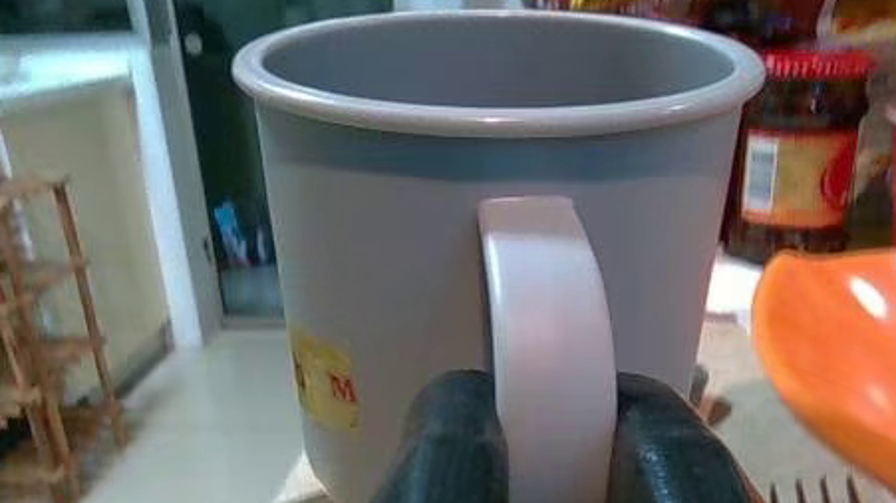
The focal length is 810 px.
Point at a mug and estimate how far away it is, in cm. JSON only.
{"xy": [497, 185], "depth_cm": 11.2}
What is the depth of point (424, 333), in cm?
12.9
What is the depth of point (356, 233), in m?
0.125
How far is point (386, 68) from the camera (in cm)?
17.6
